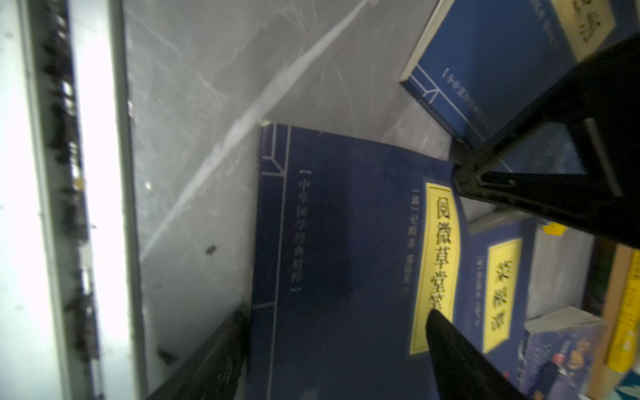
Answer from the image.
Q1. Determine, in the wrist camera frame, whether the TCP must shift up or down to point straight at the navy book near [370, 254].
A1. Up.

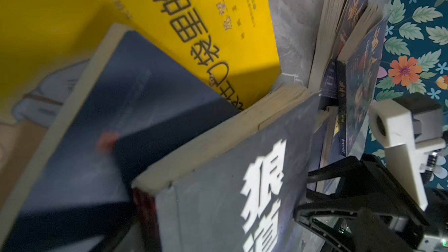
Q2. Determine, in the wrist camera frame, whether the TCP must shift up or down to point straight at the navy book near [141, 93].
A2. Up.

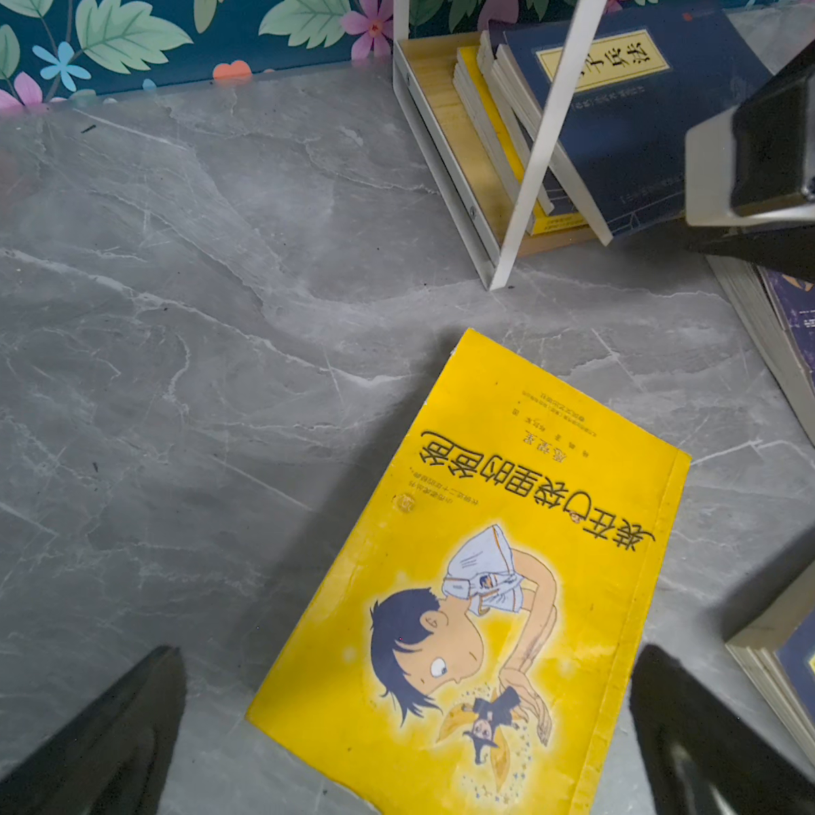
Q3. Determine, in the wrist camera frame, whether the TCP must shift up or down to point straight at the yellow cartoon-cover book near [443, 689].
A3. Down.

